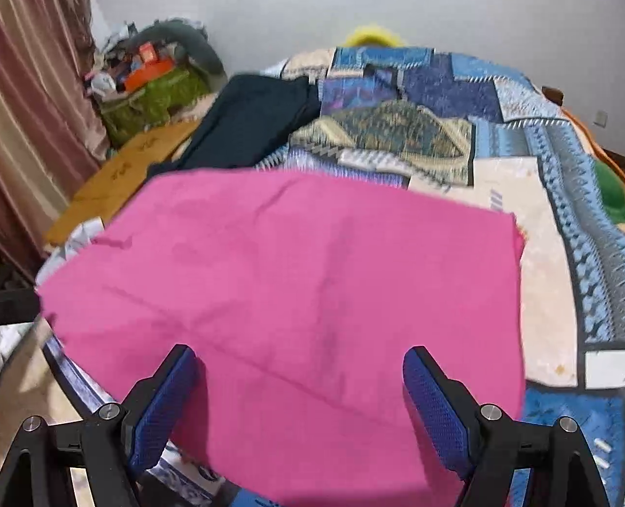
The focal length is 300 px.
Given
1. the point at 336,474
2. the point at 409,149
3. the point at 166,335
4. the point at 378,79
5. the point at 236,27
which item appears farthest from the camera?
the point at 236,27

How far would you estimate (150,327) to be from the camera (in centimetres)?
12.9

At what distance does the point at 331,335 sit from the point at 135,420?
3.53 inches

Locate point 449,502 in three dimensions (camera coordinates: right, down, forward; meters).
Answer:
(0.053, 0.091, 0.074)

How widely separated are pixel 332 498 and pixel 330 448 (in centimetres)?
2.0

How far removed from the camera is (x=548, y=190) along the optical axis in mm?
261

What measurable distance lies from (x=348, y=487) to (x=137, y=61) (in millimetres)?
1905

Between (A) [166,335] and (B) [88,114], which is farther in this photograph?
(B) [88,114]

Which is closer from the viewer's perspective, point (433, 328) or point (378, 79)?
point (433, 328)

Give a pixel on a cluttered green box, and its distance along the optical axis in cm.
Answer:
[151, 97], 125.6 cm

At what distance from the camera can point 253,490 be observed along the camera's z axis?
84 millimetres

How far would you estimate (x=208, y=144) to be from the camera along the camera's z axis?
46.1 cm

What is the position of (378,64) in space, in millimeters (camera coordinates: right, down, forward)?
(160, -450, 600)

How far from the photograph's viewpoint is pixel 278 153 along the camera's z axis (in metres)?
0.378

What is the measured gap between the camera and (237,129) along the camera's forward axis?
17.89 inches

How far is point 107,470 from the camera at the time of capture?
4.1 centimetres

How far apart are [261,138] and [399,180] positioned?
8.12 inches

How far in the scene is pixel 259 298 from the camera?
0.473 feet

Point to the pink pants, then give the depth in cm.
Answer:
(307,291), 14.7 cm
